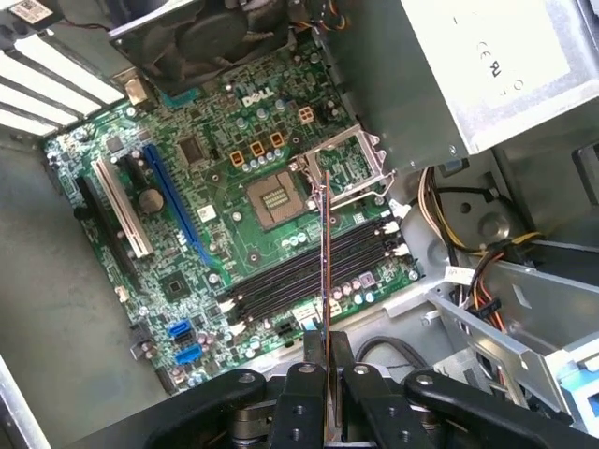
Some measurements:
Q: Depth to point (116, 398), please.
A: Approximately 0.261 m.
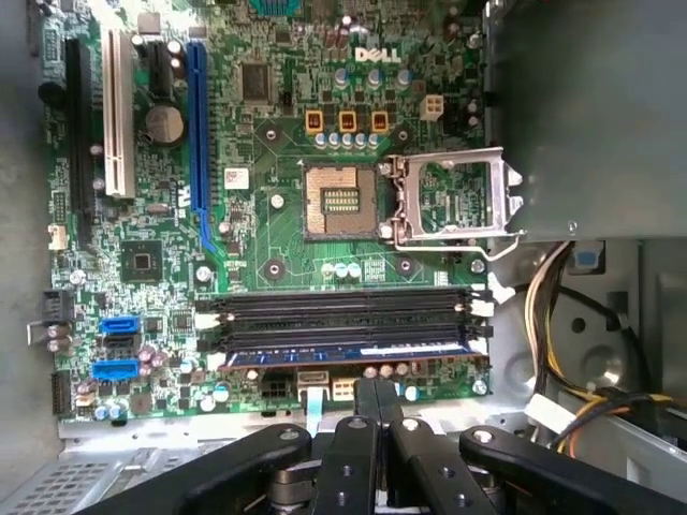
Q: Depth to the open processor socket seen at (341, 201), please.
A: Approximately 0.240 m.
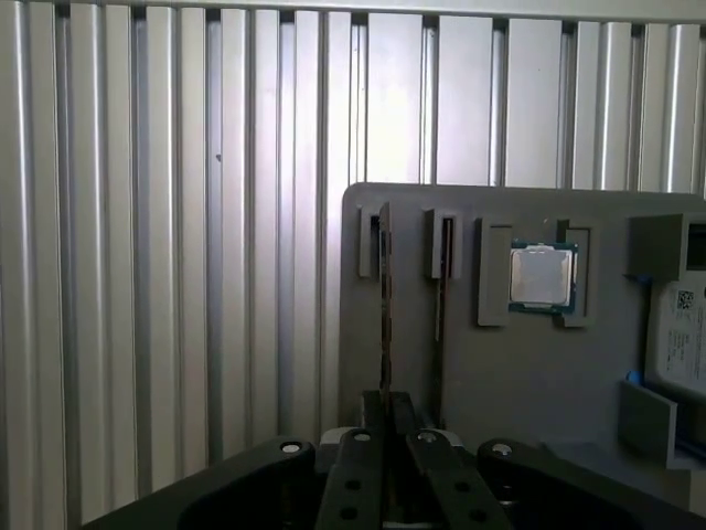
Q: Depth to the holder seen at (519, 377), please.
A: Approximately 0.242 m.
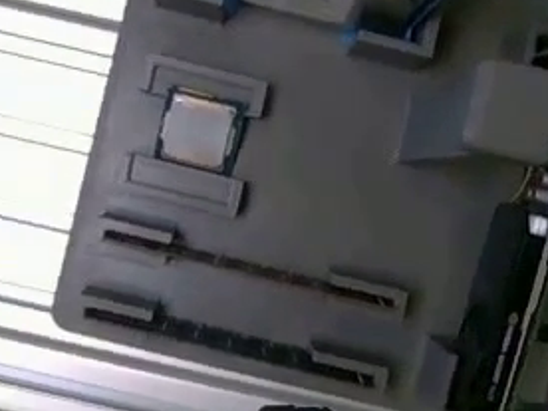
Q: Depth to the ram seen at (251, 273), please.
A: Approximately 0.371 m.
